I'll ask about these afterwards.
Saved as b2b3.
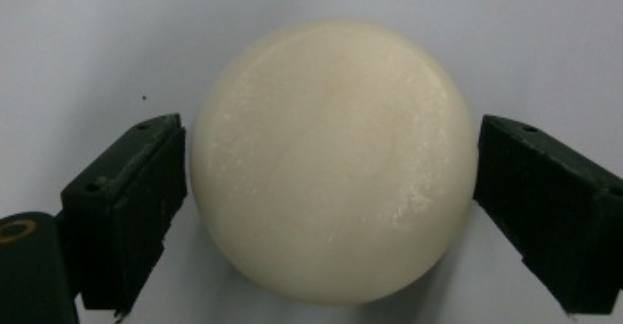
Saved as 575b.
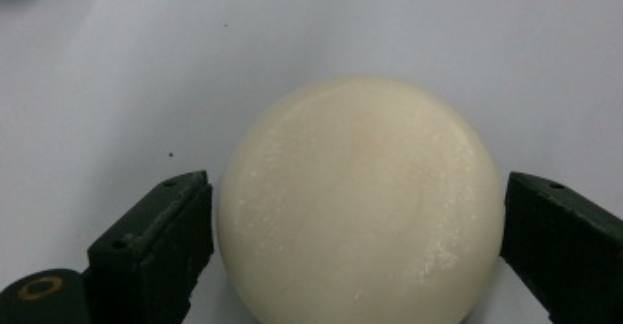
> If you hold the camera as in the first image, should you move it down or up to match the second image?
Up
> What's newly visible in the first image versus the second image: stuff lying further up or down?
Down
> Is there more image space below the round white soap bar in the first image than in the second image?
Yes
